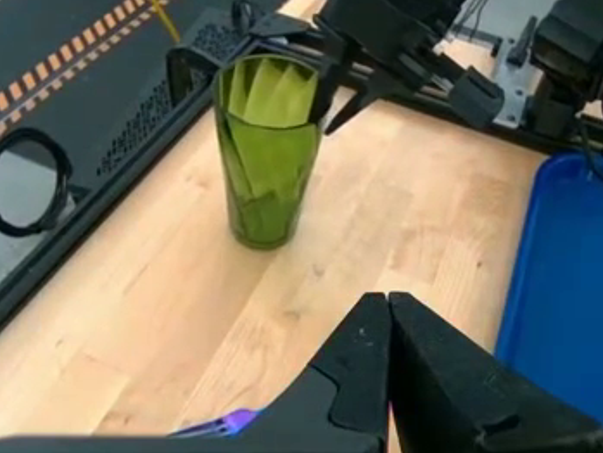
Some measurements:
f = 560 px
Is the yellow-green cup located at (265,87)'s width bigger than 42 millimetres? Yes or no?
Yes
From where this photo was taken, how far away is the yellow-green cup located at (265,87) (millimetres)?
Around 437 millimetres
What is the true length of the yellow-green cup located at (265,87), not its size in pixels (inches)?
Around 6.6 inches
